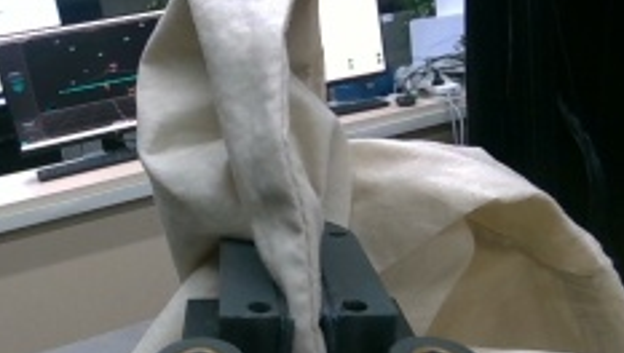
what is distance between the surface at (220, 225) and the cloth seen at (261, 156)
Round it. Tell me briefly. distance from the surface at (220, 225) to the cloth seen at (261, 156) is roughly 2 cm
Estimate the camera's range to the surface at (70, 46). Round it. Tell me briefly. The estimated depth of the surface at (70, 46) from the camera is 183 cm.
Is the distance from the camera to the surface at (44, 330) smaller than the distance from the camera to the surface at (261, 110)? Write 1 for yes and 0 for no. 0
what is distance of the cloth seen at (261, 156) to the camera
Round it. Tell me briefly. The camera is separated from the cloth seen at (261, 156) by 10 cm.
what depth is the surface at (140, 52) at
Round it. Tell me briefly. The surface at (140, 52) lies at roughly 193 cm from the camera.
Is the surface at (220, 225) less than 30 cm from the camera? Write 1 for yes and 0 for no. 1
